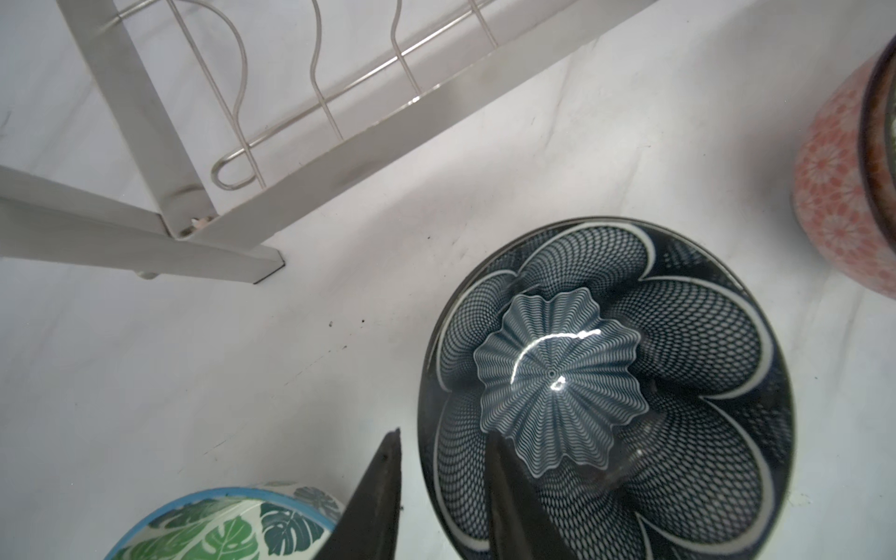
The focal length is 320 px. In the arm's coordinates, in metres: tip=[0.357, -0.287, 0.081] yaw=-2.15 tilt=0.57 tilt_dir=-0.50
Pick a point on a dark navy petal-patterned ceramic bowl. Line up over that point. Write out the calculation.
Dark navy petal-patterned ceramic bowl: pixel (605, 351)
Spot straight below the gripper: (442, 440)
Gap right in the picture ≈ 0.072 m
Gap up in the picture ≈ 0.022 m
Picture right, in the arm's axes = (cos(yaw), sin(yaw)) = (cos(-2.15), sin(-2.15)) = (-0.547, -0.837)
Picture up, in the arm's axes = (-sin(yaw), cos(yaw)) = (0.837, -0.547)
Move = gap right * picture right + gap up * picture up = 0.072 * (-0.547, -0.837) + 0.022 * (0.837, -0.547) = (-0.021, -0.072) m
New position = tip + move = (0.357, -0.287) + (-0.021, -0.072) = (0.336, -0.359) m
Length of the move = sqrt((-0.021)^2 + (-0.072)^2) = 0.075 m
Lined up before the move (within 0.02 m)? 0.075 >= 0.02, so no
